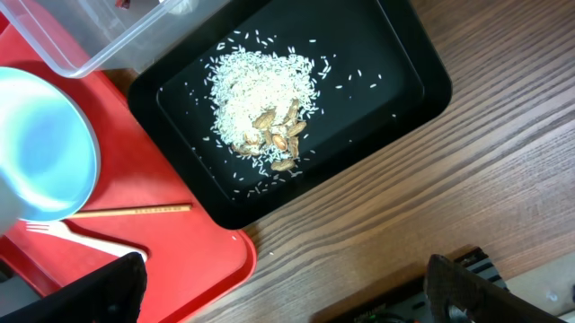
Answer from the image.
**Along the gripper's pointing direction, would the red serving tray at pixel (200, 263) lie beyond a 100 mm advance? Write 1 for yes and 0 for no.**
1

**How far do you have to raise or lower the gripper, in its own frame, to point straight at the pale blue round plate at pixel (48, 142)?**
Down 52 mm.

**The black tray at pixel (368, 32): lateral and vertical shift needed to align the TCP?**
Right 81 mm; up 67 mm.

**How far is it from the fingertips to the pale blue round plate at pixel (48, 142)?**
Approx. 380 mm.

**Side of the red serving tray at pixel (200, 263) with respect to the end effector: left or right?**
Left.

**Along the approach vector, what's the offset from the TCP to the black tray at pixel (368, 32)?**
Approx. 241 mm.

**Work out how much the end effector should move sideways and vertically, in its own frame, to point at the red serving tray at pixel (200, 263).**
Left 111 mm; down 209 mm.

